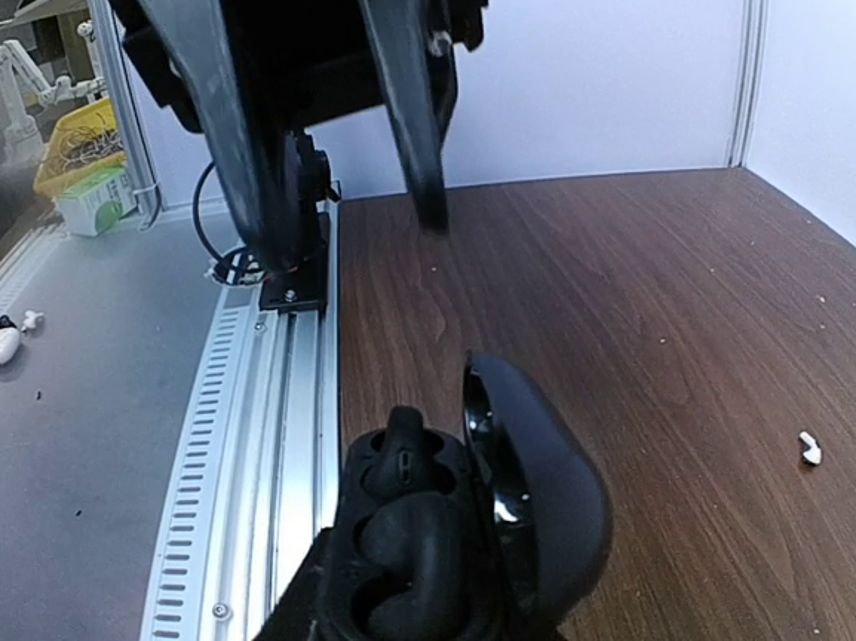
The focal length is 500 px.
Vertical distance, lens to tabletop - 29.2 cm
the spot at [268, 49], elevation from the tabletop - 27.7 cm
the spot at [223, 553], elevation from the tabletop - 0.0 cm
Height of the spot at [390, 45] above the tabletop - 28.1 cm
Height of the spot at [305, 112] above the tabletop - 25.6 cm
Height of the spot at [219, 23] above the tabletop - 28.8 cm
